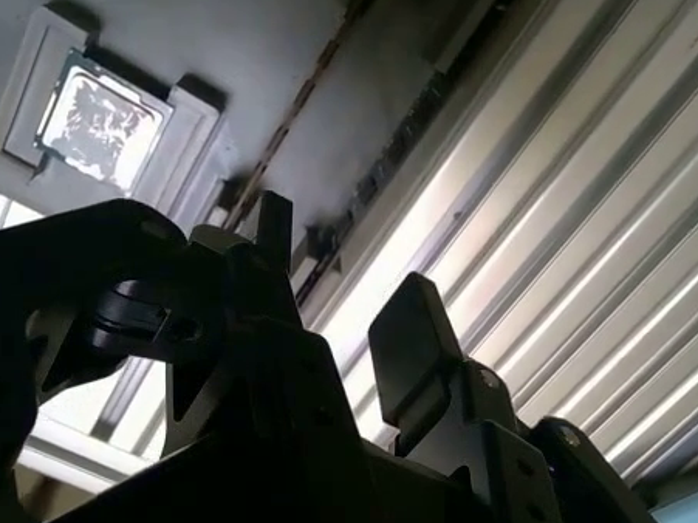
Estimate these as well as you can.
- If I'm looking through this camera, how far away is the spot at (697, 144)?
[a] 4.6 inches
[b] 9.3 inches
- [b] 9.3 inches
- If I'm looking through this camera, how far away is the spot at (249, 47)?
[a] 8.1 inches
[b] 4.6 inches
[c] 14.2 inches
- [a] 8.1 inches
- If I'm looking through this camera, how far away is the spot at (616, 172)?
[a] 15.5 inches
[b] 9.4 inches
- [b] 9.4 inches
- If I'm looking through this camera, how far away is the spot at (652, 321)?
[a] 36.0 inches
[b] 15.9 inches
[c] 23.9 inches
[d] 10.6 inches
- [d] 10.6 inches
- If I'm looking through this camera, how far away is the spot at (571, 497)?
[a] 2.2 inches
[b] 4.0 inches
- [b] 4.0 inches
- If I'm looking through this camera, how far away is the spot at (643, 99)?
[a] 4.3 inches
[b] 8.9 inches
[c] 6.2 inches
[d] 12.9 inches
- [b] 8.9 inches
